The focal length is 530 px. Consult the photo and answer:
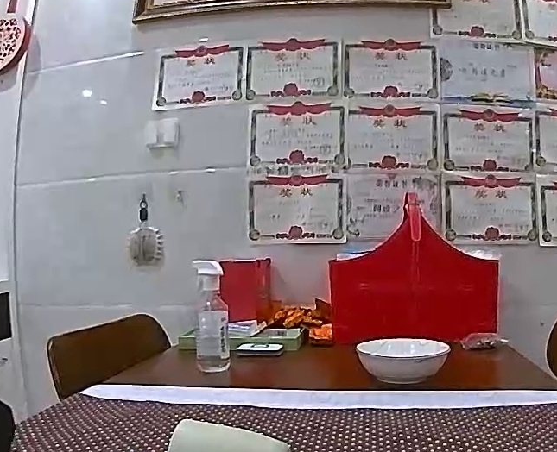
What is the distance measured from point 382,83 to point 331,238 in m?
0.468

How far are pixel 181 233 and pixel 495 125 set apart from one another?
0.950m

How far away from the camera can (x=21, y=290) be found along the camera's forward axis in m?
1.668

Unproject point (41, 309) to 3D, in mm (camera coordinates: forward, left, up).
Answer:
(1648, 802, -247)

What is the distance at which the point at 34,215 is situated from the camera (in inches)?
65.69

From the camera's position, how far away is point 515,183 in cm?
138.7

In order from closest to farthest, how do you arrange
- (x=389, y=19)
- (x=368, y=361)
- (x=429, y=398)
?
1. (x=429, y=398)
2. (x=368, y=361)
3. (x=389, y=19)

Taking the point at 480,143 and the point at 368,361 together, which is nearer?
the point at 368,361

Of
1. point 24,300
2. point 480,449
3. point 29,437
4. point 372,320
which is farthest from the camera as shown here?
point 24,300

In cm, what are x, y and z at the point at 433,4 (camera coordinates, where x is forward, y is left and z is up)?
(144.1, -42.8, 66.9)

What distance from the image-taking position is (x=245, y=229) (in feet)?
5.002

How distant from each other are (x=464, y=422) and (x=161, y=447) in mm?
397

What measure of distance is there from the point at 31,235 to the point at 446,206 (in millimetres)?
1320

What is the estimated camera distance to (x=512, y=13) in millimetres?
1410

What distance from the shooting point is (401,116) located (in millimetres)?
1458

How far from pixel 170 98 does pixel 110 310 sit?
26.26 inches

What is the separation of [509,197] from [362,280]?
0.502m

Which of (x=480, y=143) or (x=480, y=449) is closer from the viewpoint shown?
(x=480, y=449)

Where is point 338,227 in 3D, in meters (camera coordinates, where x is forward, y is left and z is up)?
(1.475, -0.167, -0.003)

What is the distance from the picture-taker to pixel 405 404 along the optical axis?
2.421 ft

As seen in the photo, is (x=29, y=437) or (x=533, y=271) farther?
(x=533, y=271)

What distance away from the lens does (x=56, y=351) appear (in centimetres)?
96.5

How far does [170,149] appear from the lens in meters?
1.582
